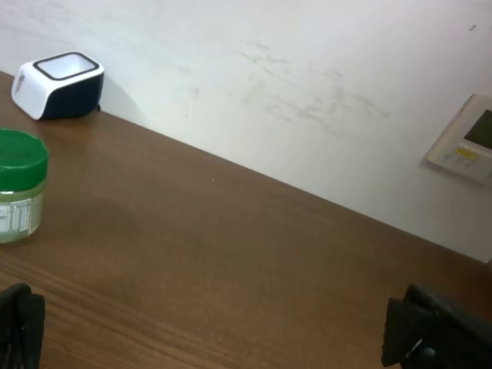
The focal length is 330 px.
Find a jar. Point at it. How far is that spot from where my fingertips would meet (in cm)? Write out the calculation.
Where the fingertips would meet: at (197, 305), depth ≈ 9.5 cm
Jar: at (3, 155), depth ≈ 26.6 cm
Forward = object depth - fingertip depth = 26.6 - 9.5 = 17.1 cm
Right of the fingertips ≈ -15.6 cm
Down from the fingertips ≈ -5.7 cm
Straight-line distance = √(forward² + right² + down²) = √(17.1² + (-15.6)² + (-5.7)²) = 23.8 cm
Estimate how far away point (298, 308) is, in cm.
36.3
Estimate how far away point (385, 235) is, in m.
0.61
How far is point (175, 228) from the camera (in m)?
0.41
